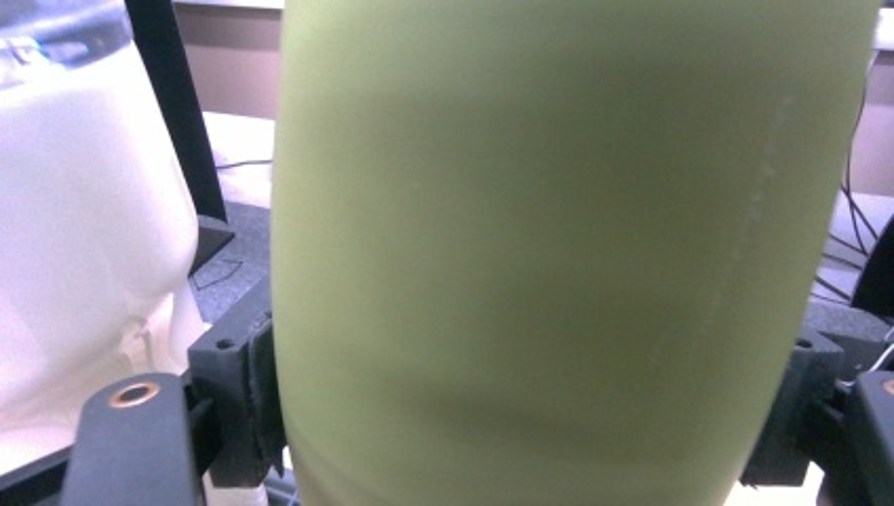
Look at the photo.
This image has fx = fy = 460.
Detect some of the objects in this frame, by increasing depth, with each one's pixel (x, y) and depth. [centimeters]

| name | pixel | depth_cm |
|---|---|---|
| white plastic bottle | [98, 230] | 8.5 |
| black monitor | [873, 292] | 107.0 |

